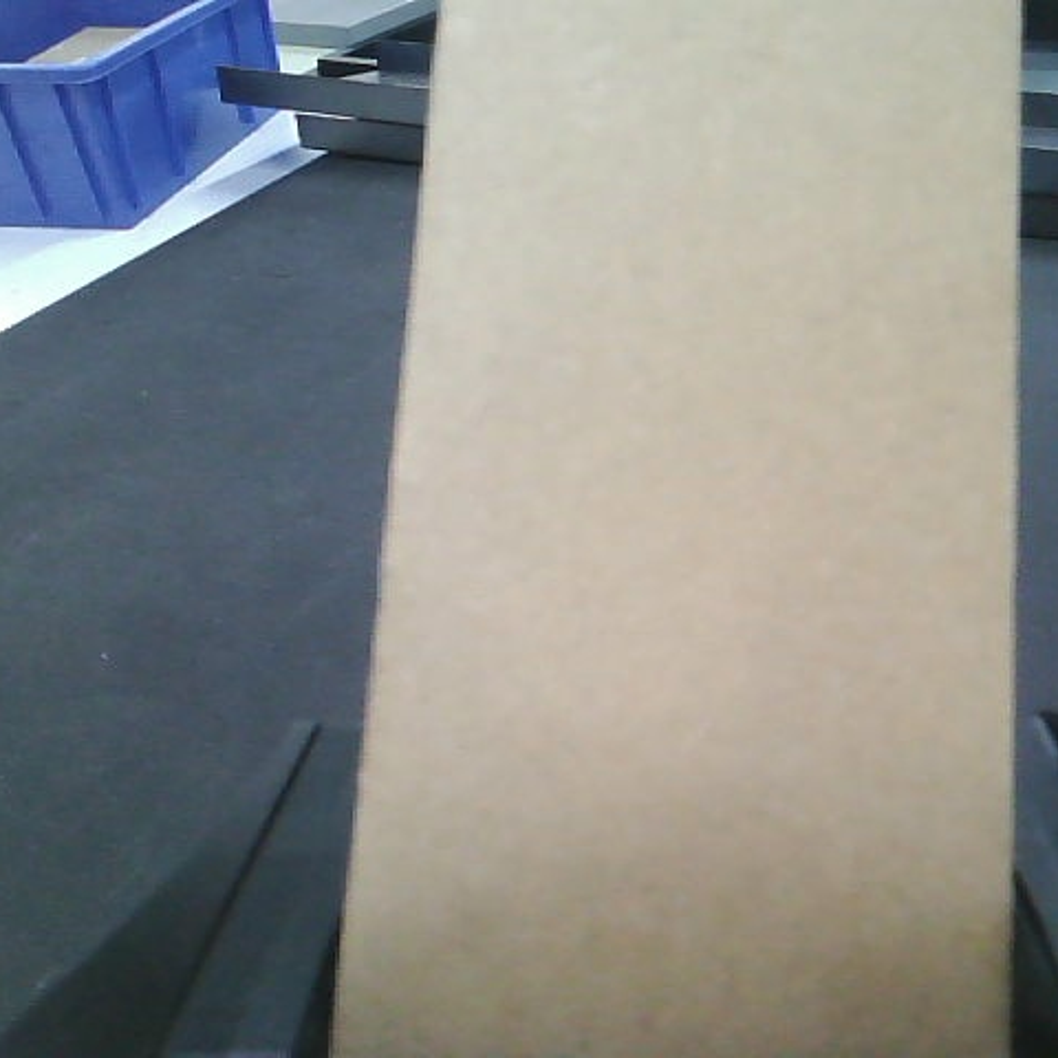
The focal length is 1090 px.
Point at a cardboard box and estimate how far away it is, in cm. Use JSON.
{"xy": [686, 554], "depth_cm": 8.9}
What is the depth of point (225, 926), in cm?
9.0
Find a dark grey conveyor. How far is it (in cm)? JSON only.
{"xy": [159, 488], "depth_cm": 71.1}
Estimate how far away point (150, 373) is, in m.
0.85
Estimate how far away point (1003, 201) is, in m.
0.10
